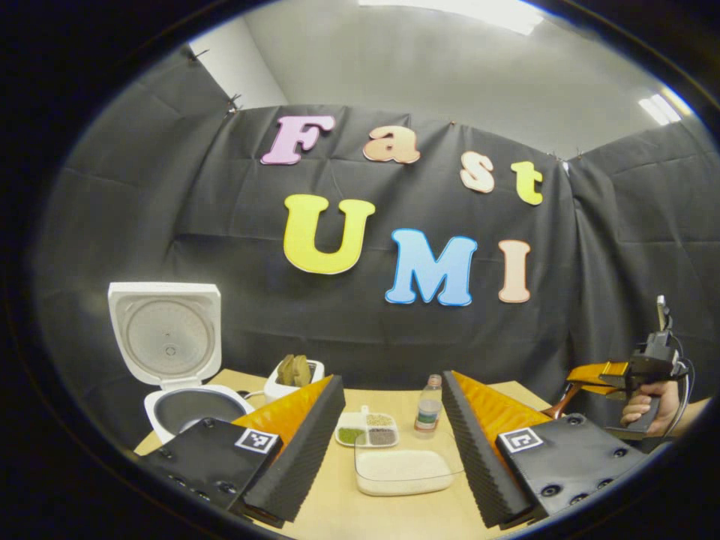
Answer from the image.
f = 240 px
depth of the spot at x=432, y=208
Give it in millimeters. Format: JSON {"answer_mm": 527}
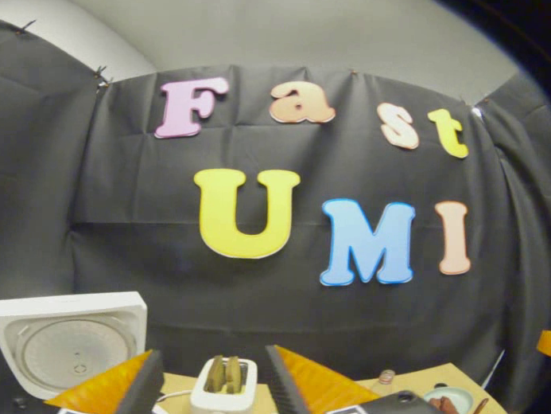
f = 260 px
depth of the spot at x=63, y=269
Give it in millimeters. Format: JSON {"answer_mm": 664}
